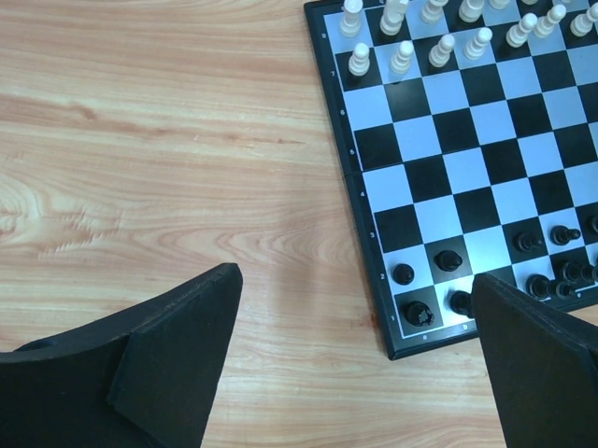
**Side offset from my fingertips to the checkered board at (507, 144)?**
right by 117mm

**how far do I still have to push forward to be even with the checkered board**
175mm

